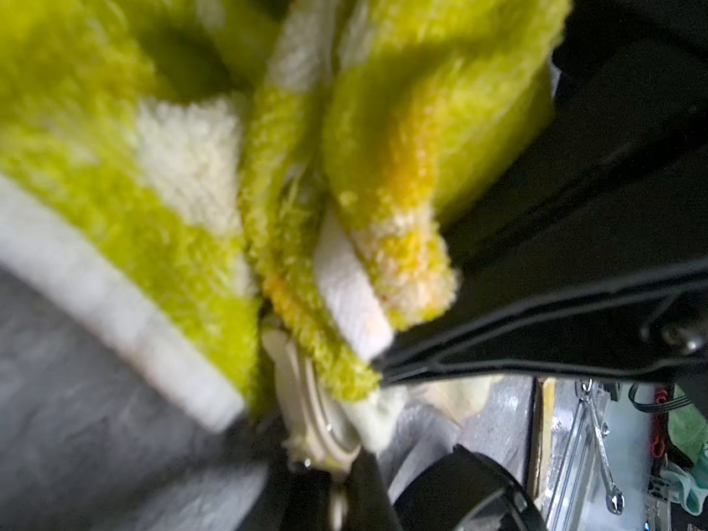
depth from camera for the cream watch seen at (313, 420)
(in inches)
3.0
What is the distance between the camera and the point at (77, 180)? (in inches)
1.9
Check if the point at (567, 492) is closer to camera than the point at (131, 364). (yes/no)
no
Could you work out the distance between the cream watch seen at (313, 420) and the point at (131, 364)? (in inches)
1.4
